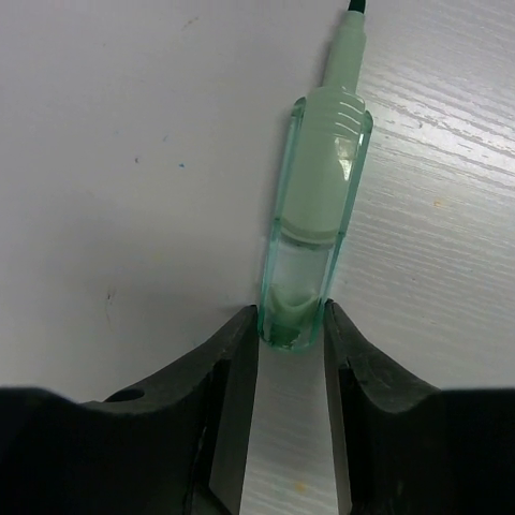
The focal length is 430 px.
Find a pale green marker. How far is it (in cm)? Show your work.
Location: (330, 126)
Edges: (282, 166), (358, 181)
Apparent size = sqrt((358 - 282)**2 + (181 - 166)**2) = 77 px
Actual size ~ 2.7 cm
Depth = focal length * actual size / apparent size = 430 * 2.7 / 77 = 15.1 cm
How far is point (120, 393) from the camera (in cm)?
7.9
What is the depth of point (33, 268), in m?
0.15
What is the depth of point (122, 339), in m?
0.15
